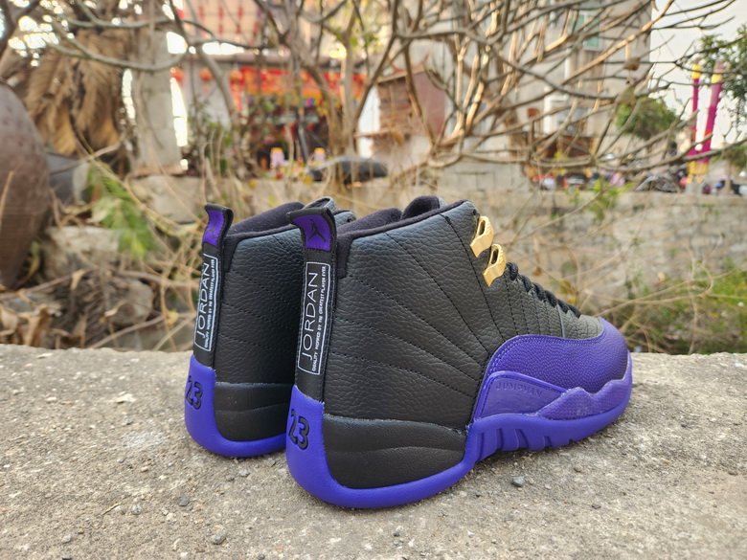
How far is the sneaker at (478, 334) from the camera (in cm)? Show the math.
Edge pixels: (295, 362), (631, 360)
Actual size parallel to the image plane: about 25.0 cm
Apparent size = sqrt((631 - 295)^2 + (362 - 360)^2) = 336 px
Focal length: about 500 px
Depth = focal length * actual size / apparent size = 500 * 25.0 / 336 = 37.2 cm
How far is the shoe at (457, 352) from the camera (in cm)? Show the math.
Edge pixels: (297, 354), (631, 357)
Actual size parallel to the image plane: about 24.9 cm
Apparent size = sqrt((631 - 297)^2 + (357 - 354)^2) = 334 px
Depth = focal length * actual size / apparent size = 500 * 24.9 / 334 = 37.3 cm
